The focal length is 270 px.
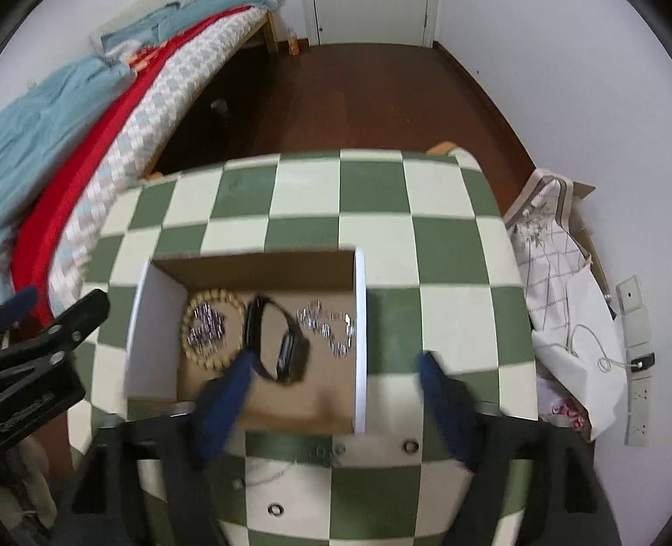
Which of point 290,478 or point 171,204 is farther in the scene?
point 171,204

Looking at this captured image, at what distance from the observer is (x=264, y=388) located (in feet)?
0.69

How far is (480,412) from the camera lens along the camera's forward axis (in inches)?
2.72

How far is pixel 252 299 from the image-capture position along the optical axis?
22.6 centimetres

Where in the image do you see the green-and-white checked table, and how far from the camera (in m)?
(379, 195), 0.285 m

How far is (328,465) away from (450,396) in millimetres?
162

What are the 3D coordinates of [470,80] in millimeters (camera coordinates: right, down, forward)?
(768, -1110, 1113)

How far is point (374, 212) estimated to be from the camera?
0.909 ft

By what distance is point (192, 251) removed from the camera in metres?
0.27

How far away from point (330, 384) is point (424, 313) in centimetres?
10.3

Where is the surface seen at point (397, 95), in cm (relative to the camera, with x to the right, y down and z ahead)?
(30.3, -88.0, 110.9)

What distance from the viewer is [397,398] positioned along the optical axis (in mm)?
203

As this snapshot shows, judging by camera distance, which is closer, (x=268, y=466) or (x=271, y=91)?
(x=268, y=466)

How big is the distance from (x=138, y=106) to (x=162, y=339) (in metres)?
0.63

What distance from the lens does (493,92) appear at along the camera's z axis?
0.95m

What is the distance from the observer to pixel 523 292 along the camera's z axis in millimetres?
232

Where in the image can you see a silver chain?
(206, 329)

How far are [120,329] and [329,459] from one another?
270 millimetres

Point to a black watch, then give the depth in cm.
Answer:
(288, 353), 19.1 cm

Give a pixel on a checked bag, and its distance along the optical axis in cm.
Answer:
(551, 256), 50.0 cm

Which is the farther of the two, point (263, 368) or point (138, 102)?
point (138, 102)

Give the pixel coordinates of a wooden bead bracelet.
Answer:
(191,310)

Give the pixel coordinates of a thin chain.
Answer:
(270, 479)
